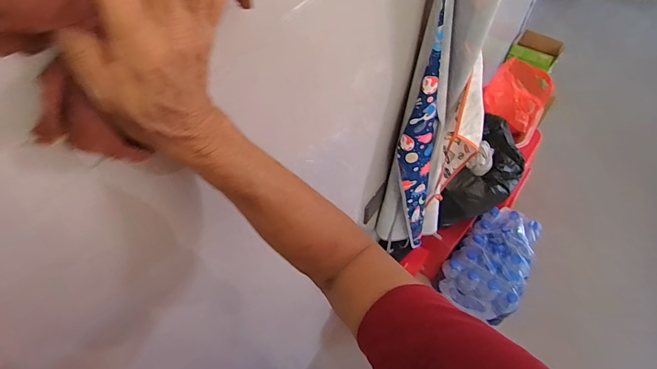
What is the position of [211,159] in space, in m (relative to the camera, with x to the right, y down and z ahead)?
(-0.081, -0.017, 0.268)

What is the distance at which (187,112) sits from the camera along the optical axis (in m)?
0.243

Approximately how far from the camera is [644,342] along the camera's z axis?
1.364 meters

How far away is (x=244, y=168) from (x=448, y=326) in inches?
7.44

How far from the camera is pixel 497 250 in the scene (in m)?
1.270

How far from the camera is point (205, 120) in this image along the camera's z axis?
26.2 centimetres

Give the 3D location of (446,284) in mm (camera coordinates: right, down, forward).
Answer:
(412, 350, 1349)

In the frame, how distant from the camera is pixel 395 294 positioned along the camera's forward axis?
0.300 meters

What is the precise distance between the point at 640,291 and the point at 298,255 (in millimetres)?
1478

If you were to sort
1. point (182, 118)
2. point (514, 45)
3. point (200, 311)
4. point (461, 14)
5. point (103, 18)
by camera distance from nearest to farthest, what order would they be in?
point (103, 18) < point (182, 118) < point (461, 14) < point (200, 311) < point (514, 45)

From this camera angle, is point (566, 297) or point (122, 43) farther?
point (566, 297)

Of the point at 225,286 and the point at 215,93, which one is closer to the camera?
the point at 215,93

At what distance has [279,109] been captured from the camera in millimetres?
789

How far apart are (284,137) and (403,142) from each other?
24.9 cm

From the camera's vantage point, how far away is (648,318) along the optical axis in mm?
1321

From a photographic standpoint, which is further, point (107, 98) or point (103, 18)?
point (107, 98)

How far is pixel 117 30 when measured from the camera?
19.2 cm

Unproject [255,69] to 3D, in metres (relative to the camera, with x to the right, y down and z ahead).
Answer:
(-0.143, -0.225, 0.748)

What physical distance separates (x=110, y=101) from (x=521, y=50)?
6.170ft

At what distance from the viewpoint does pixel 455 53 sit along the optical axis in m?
0.662

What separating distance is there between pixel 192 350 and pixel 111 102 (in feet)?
4.127

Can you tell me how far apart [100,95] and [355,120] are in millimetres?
592

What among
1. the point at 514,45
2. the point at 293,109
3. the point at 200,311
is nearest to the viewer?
the point at 293,109
